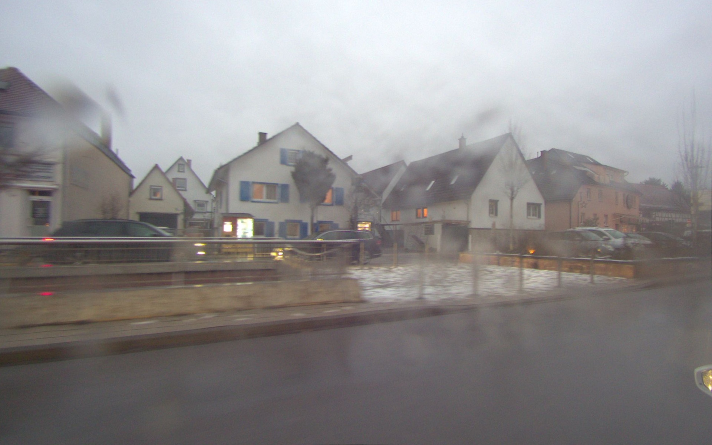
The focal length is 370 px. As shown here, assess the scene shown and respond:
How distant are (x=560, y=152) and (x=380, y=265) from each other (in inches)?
1657

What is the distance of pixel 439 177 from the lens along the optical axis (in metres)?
33.9

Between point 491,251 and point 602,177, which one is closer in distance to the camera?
point 491,251

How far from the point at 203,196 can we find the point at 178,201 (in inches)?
643

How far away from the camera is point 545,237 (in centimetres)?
1410

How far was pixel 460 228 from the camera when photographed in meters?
27.9

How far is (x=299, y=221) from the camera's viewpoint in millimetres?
23440

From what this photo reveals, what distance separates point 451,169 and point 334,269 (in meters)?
28.1

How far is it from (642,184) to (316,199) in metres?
73.5

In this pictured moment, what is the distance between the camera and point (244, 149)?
21.7 meters

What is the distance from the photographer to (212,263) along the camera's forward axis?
10.5 metres

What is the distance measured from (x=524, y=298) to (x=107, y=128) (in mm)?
30802

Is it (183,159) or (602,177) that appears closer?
(602,177)

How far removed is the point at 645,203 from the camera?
6315 cm

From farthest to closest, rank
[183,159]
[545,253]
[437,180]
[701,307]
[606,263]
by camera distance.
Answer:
[183,159] → [437,180] → [545,253] → [606,263] → [701,307]

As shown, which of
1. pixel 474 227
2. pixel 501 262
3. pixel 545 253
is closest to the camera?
pixel 545 253

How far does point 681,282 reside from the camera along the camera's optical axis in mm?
9963

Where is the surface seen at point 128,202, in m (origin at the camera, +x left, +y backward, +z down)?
(20.12, -31.97, -1.92)

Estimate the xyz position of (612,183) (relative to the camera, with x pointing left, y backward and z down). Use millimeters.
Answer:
(-29193, -42013, -4639)

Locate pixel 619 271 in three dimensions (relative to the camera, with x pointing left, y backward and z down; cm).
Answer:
(-782, -1096, 134)

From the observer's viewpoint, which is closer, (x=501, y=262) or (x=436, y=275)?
(x=436, y=275)

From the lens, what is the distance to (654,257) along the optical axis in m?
11.5

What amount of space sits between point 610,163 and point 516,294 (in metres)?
46.4
